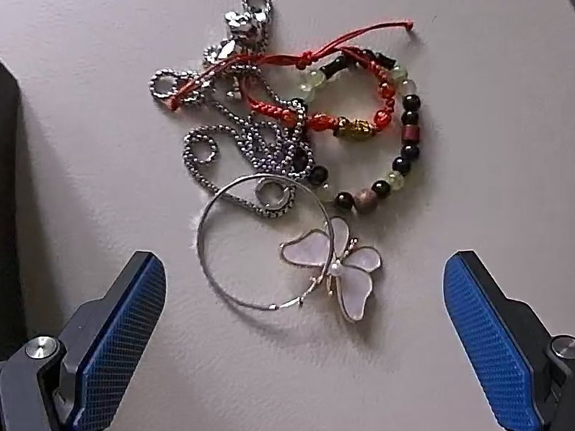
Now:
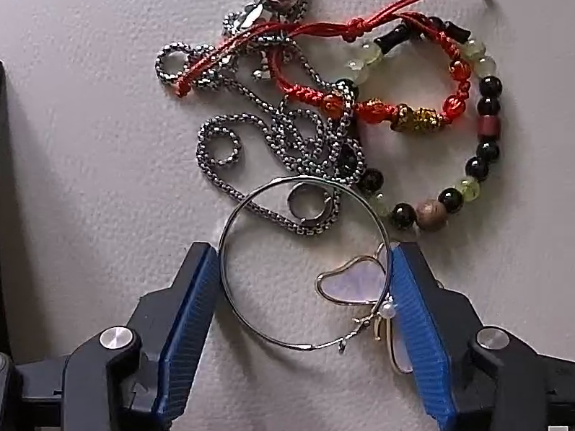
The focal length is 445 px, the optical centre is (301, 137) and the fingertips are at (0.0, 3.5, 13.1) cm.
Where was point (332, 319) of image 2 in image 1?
[293, 283]
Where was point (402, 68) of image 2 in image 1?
[342, 88]
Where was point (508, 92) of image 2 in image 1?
[428, 105]
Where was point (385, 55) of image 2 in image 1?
[328, 79]
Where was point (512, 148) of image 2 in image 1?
[432, 148]
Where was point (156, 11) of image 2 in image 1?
[148, 42]
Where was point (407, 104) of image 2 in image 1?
[346, 116]
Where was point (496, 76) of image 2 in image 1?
[416, 94]
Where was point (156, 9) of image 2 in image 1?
[148, 40]
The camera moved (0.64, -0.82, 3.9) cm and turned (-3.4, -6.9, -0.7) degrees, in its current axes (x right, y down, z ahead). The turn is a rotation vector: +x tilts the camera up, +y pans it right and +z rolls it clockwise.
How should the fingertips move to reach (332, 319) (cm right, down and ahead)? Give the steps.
Same point in image 1: (293, 283)
Lens distortion: small
Corrected for the turn = (293, 283) rotated by (3.4, 6.9, 0.7) degrees = (345, 255)
Parallax in y = 255 - 319 = -64 px
Pixels from centre = 255 - 137 = 118 px
Depth = (focal length × move down - pixels from centre × move ahead) / parallax = (445 × (-0.82) - 118 × 3.9) / (-64) = (-364.9 - 460.2) / (-64) = -825.1 / (-64) = 12.9 cm
Right of the camera ≈ 0.9 cm
Down from the camera ≈ 5.6 cm
Offset = (right, down, depth) - fingertips = (0.9, 5.6, 12.9) - (0.0, 3.5, 13.1) = (0.9, 2.1, -0.2) cm
Between the fingers? no
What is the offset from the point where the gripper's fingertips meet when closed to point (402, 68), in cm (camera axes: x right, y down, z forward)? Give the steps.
Same point in image 1: (342, 88)
Lens distortion: small
Corrected for the turn = (342, 88) rotated by (3.4, 6.9, 0.7) degrees = (398, 61)
Parallax in y = 61 - 68 = -7 px, too small to triangulate
Depth by eye ≈ 14.0 cm
Right of the camera = (x - centre x) × depth / focal length = (402 - 301) × 14.0 / 445 = 3.2 cm
Down from the camera = (y - centre y) × depth / focal length = (68 - 137) × 14.0 / 445 = -2.2 cm
Offset = (right, down, depth) - fingertips = (3.2, -2.2, 14.0) - (0.0, 3.5, 13.1) = (3.2, -5.7, 0.9) cm
Between the fingers? no
